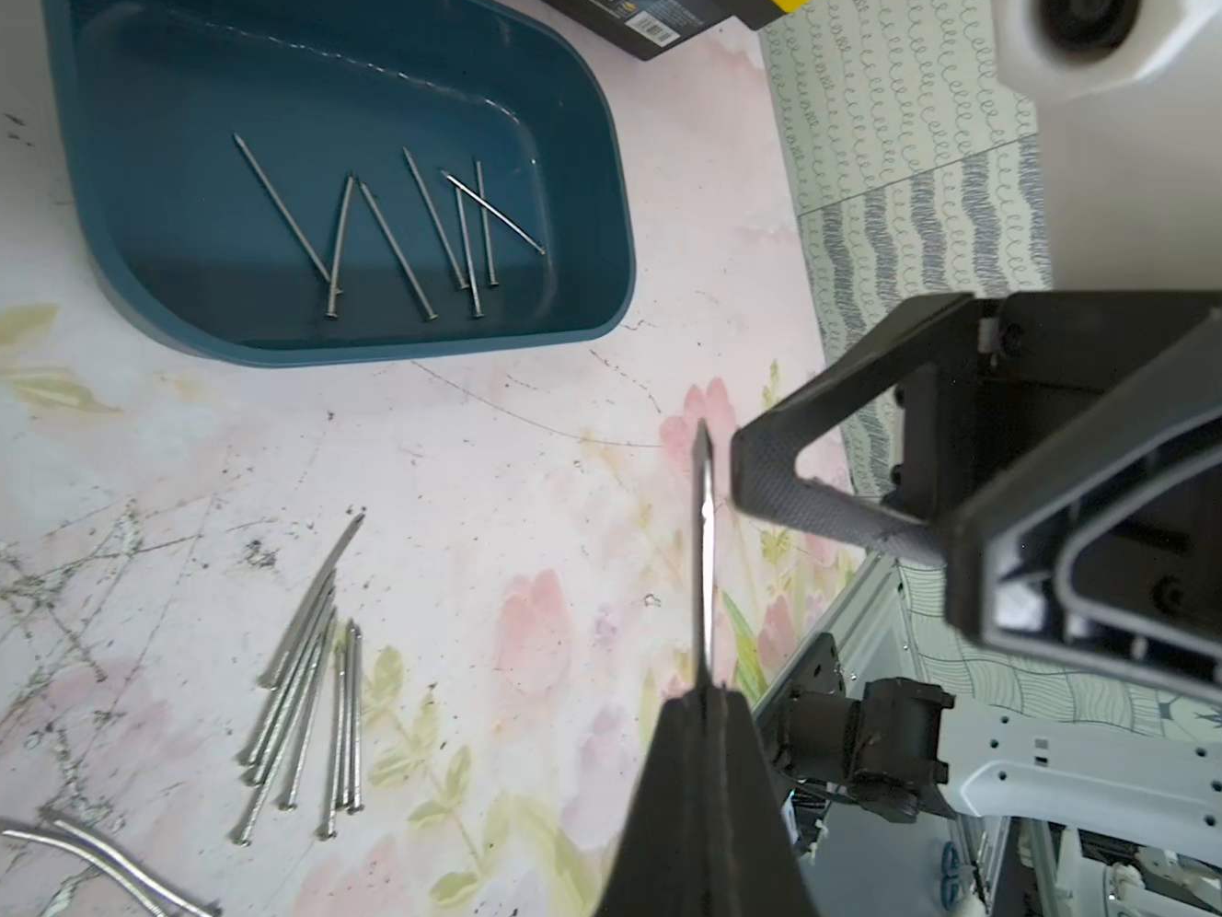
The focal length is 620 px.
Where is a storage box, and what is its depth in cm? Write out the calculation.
Location: (213, 73)
Edge pixels: (61, 133), (595, 80)
Size in the image = √((595 − 61)² + (133 − 80)²) = 537 px
Physical size ≈ 24.4 cm
Distance from the camera = focal length × physical size ÷ size in the image = 620 × 24.4 ÷ 537 = 28.2 cm
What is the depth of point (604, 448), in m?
0.430
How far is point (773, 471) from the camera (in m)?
0.123
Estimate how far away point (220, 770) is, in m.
0.245
